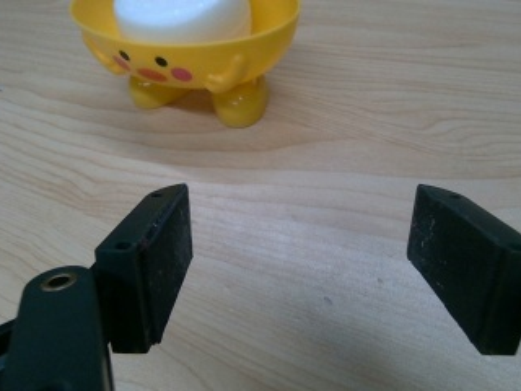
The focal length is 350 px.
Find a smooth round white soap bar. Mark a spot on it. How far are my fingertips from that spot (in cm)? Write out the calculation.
Where the fingertips would meet: pixel (299, 222), depth ~ 11.2 cm
Smooth round white soap bar: pixel (155, 20), depth ~ 15.6 cm
Ahead = object depth - fingertip depth = 15.6 - 11.2 = 4.4 cm
Right of the fingertips ~ -6.0 cm
Down from the fingertips ~ -8.6 cm
Distance = sqrt(ahead**2 + right**2 + down**2) = sqrt(4.4**2 + (-6.0)**2 + (-8.6)**2) = 11.4 cm
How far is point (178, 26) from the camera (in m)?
0.155
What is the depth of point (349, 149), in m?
0.182
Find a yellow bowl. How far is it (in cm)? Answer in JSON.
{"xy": [222, 67], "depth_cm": 16.1}
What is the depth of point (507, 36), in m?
0.218
